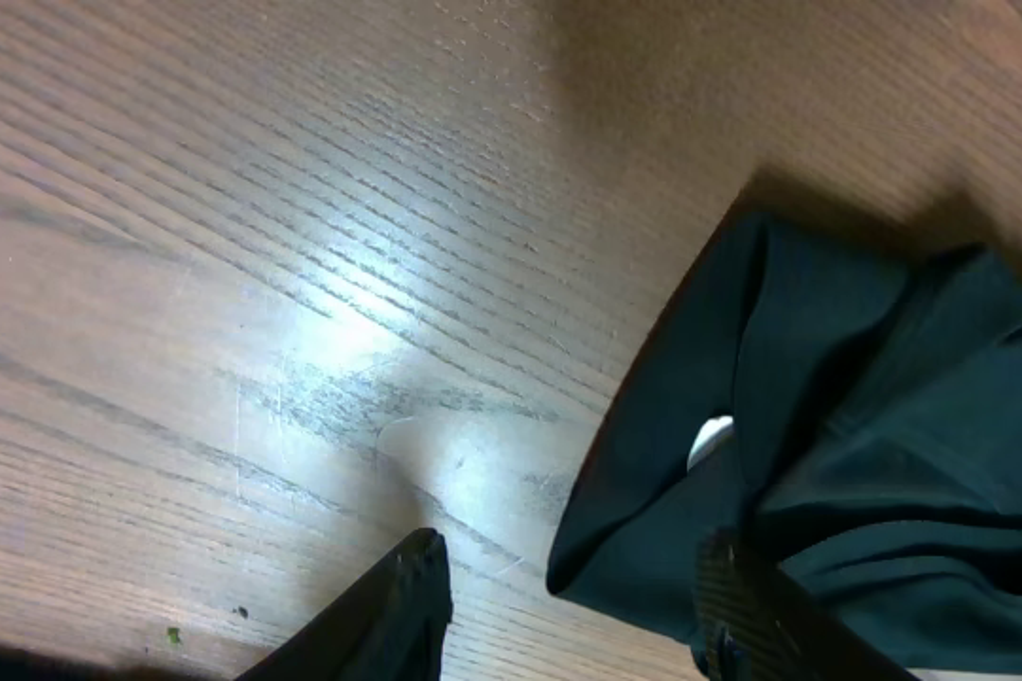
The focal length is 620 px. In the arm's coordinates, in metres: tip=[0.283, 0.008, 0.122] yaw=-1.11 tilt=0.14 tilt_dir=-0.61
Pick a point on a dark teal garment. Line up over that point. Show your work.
Dark teal garment: at (941, 470)
Where the gripper would land: (527, 292)
Error right in the image ~ 0.158 m
Error up in the image ~ -0.067 m
Image right, in the arm's axes = (cos(yaw), sin(yaw)) = (cos(-1.11), sin(-1.11)) = (0.445, -0.896)
Image up, in the arm's axes = (-sin(yaw), cos(yaw)) = (0.896, 0.445)
Move = error right * image right + error up * image up = 0.158 * (0.445, -0.896) + (-0.067) * (0.896, 0.445) = (0.010, -0.171) m
Goal = tip + move = (0.283, 0.008) + (0.010, -0.171) = (0.293, -0.163) m
Length of the move = sqrt(0.010**2 + (-0.171)**2) = 0.171 m
Lined up before the move (within 0.02 m)? 0.171 >= 0.02, so no
